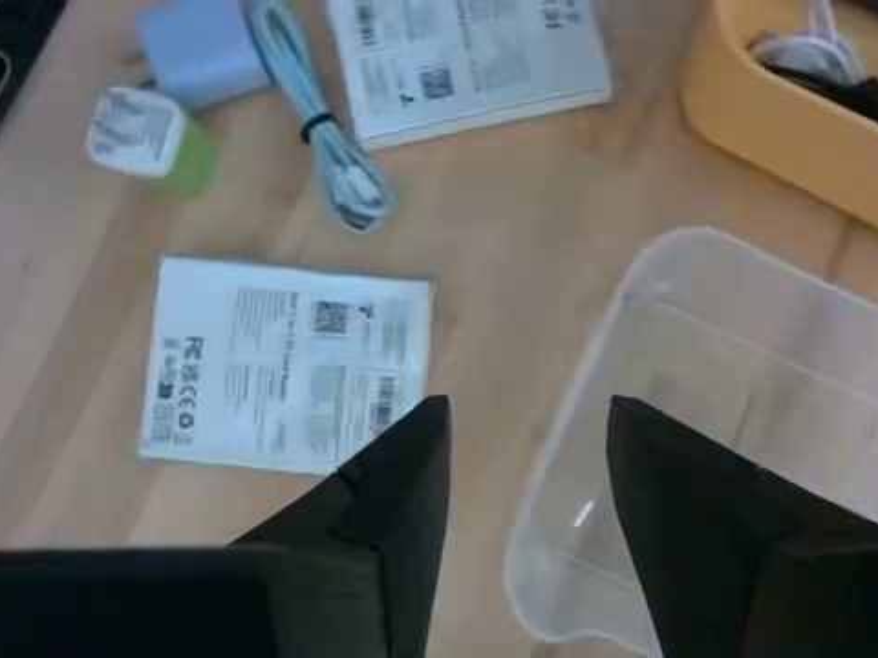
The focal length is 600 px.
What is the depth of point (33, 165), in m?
0.246
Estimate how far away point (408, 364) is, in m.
0.226
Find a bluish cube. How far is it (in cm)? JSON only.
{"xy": [205, 44], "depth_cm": 23.5}
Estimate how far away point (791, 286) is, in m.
0.264
